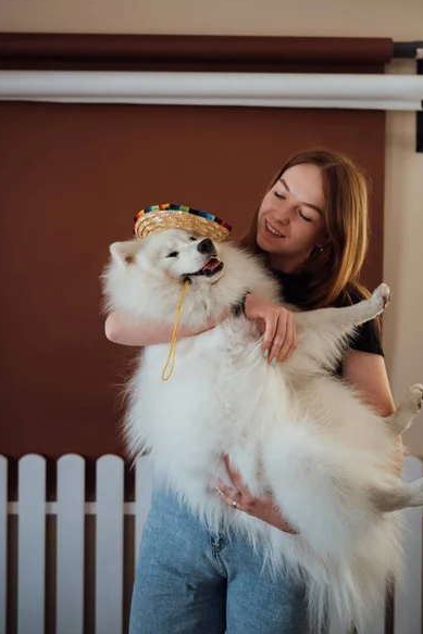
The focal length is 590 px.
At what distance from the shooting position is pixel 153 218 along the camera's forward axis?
1.32 metres

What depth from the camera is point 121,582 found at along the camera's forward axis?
7.21 ft

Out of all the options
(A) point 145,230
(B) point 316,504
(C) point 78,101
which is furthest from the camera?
(C) point 78,101

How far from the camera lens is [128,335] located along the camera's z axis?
1.30 meters

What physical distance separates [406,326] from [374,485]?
129 cm

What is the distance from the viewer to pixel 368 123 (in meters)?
2.21

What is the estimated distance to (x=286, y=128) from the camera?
2216 millimetres

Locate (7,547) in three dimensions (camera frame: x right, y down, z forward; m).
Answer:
(-0.77, 0.87, 2.21)

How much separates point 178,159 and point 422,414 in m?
1.36

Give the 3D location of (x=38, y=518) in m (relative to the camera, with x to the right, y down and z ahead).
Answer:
(-0.65, 0.76, 2.21)

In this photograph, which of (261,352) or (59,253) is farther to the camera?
(59,253)

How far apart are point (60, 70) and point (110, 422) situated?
53.3 inches

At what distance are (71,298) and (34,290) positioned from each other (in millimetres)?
147

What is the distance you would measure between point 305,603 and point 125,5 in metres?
2.11

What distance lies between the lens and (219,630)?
1274 mm

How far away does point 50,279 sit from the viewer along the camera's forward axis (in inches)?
88.7

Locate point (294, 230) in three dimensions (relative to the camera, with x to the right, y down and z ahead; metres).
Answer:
(0.20, -0.21, 1.42)

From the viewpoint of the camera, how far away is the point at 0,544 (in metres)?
2.20

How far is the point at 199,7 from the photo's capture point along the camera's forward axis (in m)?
2.23

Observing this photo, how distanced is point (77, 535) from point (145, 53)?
5.90 feet

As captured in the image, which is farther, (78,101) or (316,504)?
(78,101)

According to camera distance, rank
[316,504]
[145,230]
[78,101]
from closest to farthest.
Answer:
1. [316,504]
2. [145,230]
3. [78,101]
